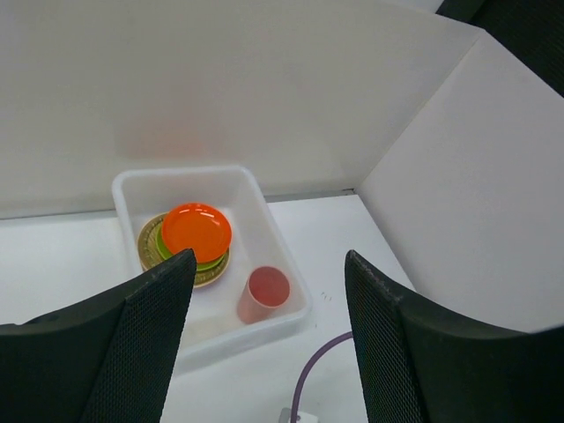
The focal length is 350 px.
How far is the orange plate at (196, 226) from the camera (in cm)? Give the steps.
True size ≈ 15.3 cm
Edge pixels: (164, 219), (229, 244)
Size in the image = √((229 − 164)² + (244 − 219)²) = 70 px
Distance = focal length × true size / size in the image = 350 × 15.3 / 70 = 76.5 cm
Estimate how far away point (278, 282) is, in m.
0.70
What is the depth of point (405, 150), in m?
0.99
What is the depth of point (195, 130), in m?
0.70
